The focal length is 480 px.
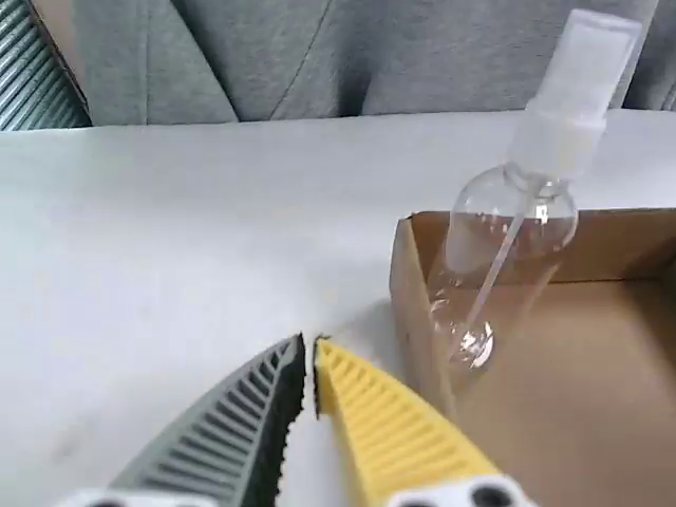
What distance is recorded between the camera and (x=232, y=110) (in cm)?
41.8

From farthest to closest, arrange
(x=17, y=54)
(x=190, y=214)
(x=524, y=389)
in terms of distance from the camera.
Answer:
1. (x=17, y=54)
2. (x=190, y=214)
3. (x=524, y=389)

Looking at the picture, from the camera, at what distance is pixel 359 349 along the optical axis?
0.812ft

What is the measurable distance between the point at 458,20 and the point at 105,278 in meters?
0.314

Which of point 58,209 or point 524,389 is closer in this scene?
point 524,389

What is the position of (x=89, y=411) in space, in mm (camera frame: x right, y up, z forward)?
(-117, -73, 224)

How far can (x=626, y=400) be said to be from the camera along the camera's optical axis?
0.240m

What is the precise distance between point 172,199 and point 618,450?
0.985 feet

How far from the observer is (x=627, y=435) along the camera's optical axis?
8.98 inches

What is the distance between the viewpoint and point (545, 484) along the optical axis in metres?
0.213

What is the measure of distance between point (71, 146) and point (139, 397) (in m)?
0.245

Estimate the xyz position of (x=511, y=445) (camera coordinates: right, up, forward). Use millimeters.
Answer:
(81, -90, 226)

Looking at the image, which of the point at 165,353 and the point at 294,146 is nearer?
the point at 165,353

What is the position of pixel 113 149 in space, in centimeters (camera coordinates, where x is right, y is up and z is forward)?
(-17.7, 8.2, 37.5)

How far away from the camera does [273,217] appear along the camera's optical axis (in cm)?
31.9

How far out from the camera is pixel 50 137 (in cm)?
38.7

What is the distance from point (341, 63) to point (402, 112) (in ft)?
0.226

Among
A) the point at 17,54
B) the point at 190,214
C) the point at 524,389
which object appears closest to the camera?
the point at 524,389

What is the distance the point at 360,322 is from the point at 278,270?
0.201ft

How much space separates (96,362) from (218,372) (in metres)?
0.063

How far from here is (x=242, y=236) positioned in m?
0.306

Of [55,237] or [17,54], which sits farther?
[17,54]

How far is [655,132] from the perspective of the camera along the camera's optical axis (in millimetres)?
413
